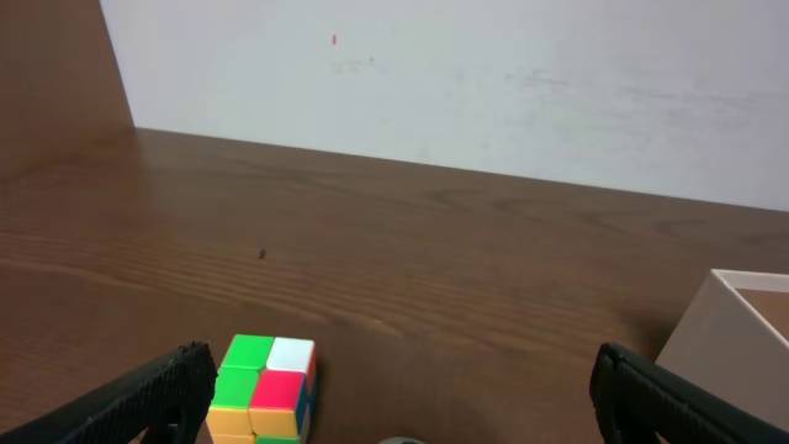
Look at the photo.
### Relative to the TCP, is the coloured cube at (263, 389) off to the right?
No

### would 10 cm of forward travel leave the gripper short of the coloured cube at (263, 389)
No

